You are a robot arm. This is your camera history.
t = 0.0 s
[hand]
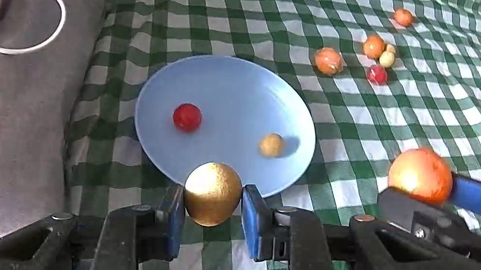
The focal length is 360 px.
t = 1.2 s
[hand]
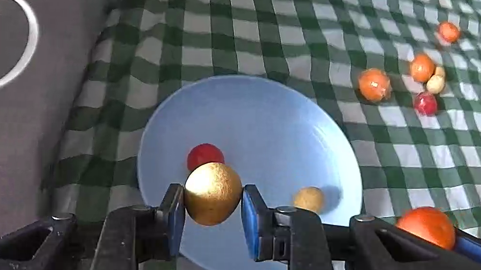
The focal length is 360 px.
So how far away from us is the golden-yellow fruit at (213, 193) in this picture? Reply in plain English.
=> From where the picture was taken, the golden-yellow fruit at (213, 193) is about 128 mm away.
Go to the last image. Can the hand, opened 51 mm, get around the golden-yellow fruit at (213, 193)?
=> yes
